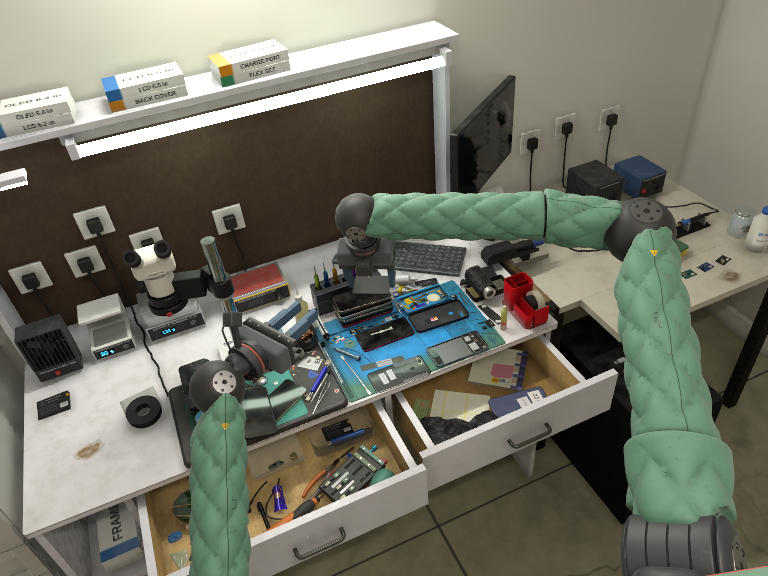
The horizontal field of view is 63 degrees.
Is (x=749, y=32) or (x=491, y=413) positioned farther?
(x=749, y=32)

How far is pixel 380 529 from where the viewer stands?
2.10 meters

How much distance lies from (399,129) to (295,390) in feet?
2.90

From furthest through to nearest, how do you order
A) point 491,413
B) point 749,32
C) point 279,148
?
point 749,32 > point 279,148 > point 491,413

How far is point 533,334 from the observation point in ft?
5.54

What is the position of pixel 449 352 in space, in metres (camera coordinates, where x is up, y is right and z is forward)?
(-0.171, 0.173, 1.649)

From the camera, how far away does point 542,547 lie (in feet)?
6.59

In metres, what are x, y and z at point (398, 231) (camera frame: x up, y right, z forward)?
(0.103, 0.026, 1.136)

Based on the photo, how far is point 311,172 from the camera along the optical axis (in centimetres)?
189.9

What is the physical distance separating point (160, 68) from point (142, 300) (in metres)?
0.63

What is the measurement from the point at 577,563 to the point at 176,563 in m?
1.24

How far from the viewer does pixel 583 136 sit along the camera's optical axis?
231.2 cm

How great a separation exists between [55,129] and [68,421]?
71.8 cm

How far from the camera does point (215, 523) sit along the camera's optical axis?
0.90 metres

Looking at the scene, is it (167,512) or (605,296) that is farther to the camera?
(605,296)

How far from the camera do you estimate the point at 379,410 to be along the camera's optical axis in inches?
62.07

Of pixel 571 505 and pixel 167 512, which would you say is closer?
pixel 167 512

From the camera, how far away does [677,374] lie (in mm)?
868

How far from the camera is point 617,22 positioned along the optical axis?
2080 mm

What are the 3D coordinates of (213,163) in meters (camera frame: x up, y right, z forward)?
(0.350, -0.480, 1.754)

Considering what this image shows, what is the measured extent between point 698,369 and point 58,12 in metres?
1.50

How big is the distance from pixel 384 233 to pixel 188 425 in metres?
0.74

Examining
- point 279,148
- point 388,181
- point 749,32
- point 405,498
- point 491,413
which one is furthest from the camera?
point 749,32
